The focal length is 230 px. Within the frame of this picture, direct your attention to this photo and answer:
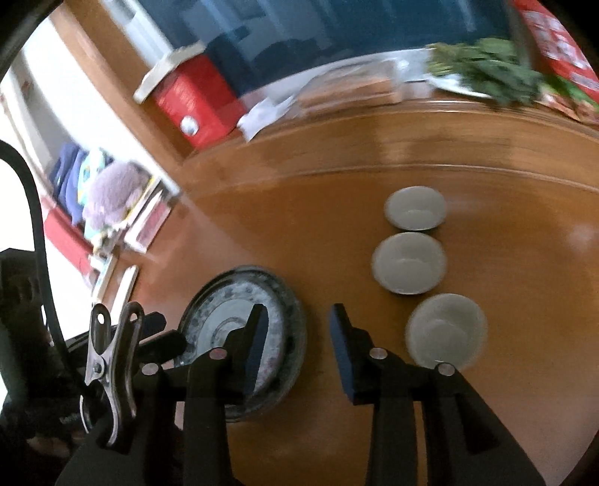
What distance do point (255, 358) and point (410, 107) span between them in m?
0.281

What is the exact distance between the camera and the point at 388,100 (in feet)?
0.687

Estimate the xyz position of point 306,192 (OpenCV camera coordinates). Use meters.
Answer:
(0.009, -0.088, 0.336)

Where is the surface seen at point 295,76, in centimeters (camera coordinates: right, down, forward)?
(-0.8, -32.4, 33.7)

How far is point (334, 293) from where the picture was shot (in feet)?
0.733

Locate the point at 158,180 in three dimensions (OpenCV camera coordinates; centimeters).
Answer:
(-42.5, -21.3, 57.5)

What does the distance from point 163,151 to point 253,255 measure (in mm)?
377

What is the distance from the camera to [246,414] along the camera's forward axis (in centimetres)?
16.3

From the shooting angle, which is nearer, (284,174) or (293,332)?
(293,332)

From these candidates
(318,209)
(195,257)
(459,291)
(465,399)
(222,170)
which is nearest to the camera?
(465,399)

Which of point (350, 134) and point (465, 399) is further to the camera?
point (350, 134)

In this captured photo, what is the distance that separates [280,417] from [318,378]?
0.053 m

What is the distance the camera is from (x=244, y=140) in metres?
0.350

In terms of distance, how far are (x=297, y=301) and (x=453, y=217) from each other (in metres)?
0.188

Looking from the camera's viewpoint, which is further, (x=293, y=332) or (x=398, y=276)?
(x=293, y=332)

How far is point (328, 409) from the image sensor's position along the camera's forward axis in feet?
0.524

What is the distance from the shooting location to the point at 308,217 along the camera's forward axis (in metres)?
0.302

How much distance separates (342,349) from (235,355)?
4.2cm

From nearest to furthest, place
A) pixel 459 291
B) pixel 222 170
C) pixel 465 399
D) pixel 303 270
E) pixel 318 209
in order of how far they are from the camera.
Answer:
pixel 465 399, pixel 459 291, pixel 303 270, pixel 318 209, pixel 222 170

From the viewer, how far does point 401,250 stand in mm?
187

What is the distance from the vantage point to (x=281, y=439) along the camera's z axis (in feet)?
0.510

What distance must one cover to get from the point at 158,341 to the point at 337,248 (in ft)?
0.648

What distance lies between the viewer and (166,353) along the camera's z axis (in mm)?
124
